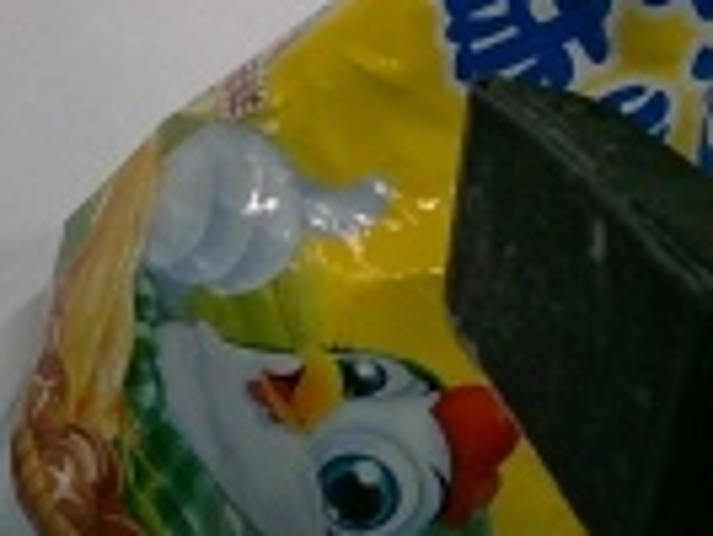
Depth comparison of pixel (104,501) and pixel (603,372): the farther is pixel (104,501).
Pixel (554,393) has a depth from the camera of 3.8 in.
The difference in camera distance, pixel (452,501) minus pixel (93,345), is -1.2 in.
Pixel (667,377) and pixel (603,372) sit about 0.3 in from each other.
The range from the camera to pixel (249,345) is 6.3 in.
